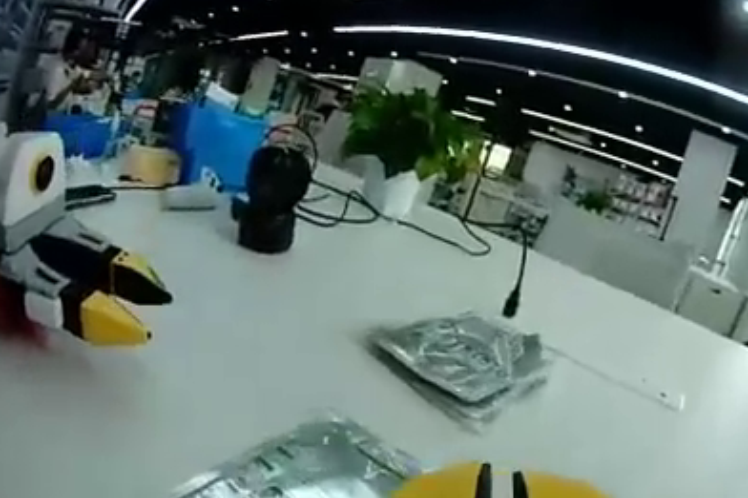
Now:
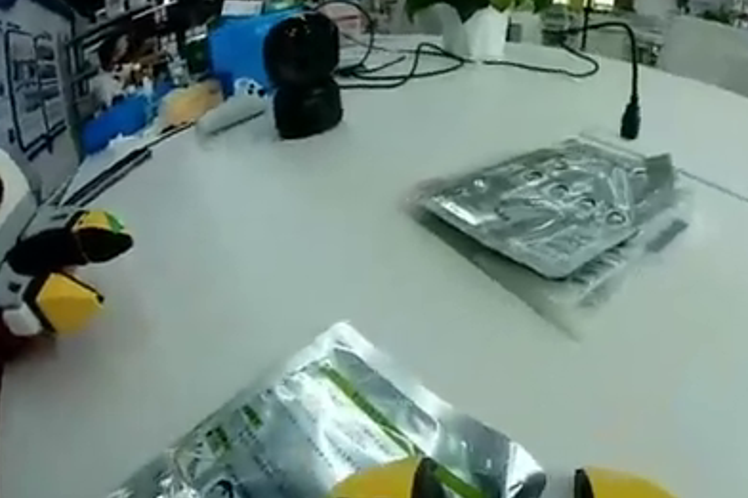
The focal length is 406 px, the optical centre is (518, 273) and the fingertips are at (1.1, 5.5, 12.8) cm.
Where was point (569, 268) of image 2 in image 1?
[477, 397]
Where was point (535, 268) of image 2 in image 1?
[456, 394]
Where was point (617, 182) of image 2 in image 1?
[501, 348]
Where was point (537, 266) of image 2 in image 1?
[457, 393]
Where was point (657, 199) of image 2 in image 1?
[528, 364]
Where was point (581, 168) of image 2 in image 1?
[477, 336]
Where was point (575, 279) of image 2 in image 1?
[477, 405]
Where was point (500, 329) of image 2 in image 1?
[434, 427]
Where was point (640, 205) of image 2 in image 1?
[516, 366]
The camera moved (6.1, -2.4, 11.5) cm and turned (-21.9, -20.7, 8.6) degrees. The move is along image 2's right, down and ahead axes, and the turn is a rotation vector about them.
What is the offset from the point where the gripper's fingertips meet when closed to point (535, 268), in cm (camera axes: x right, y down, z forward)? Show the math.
In image 1: (456, 394)
Lens distortion: small
Without the rotation = (456, 394) rotated by (21.9, 20.7, -8.6) degrees = (612, 231)
Parallax in x = 612 - 535 = 77 px
Pixels from centre = 612 - 518 = 94 px
Depth = (focal length * move right - pixels from centre * move ahead) / parallax = (406 * 6.1 - 94 * 11.5) / 77 = (2476.6 - 1081) / 77 = 1395.6 / 77 = 18.1 cm
Right of the camera = (x - centre x) * depth / focal length = (535 - 518) * 18.1 / 406 = 0.8 cm
Down from the camera = (y - centre y) * depth / focal length = (268 - 273) * 18.1 / 406 = -0.2 cm
From the fingertips = (right, down, depth) - fingertips = (0.8, -0.2, 18.1) - (1.1, 5.5, 12.8) = (-0.3, -5.7, 5.3) cm
Would closing now pinch that exact spot? no
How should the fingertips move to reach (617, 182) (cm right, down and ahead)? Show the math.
In image 1: (501, 348)
Lens distortion: too large to triangulate
Depth by eye: about 25.1 cm
Right of the camera: about 6.3 cm
Down from the camera: about -5.9 cm
From the fingertips = (right, down, depth) - fingertips = (6.3, -5.9, 25.1) - (1.1, 5.5, 12.8) = (5.2, -11.4, 12.3) cm
Would closing now pinch that exact spot? no
